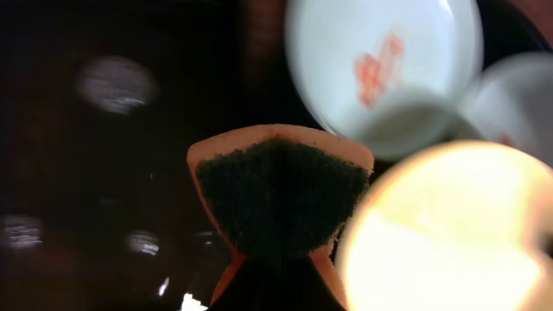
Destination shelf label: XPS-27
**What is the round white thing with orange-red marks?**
It looks like a white dish, such as a plate or bowl, with an orange-red design on it.

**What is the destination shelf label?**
The destination shelf label is XPS-27.

**Looking at this photo, what's the depth of the surface at (476,236) (centimetres)? A rough figure will do.**
21 centimeters

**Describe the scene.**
A blurry close-up shows a dark object with an orange-brown rim in the middle, above a dark surface with some bright reflections. Several pale, rounded dish-like items are on the right, one of them brightly lit and another with orange-red markings.

**Need the camera-distance difference: the surface at (408,73) minus the surface at (260,184). Answer in centimetres. A rough figure will do.**
18 centimeters

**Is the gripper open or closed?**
I can't tell for sure, because the dark shape at the bottom edge is too blurry to make out separate fingers.

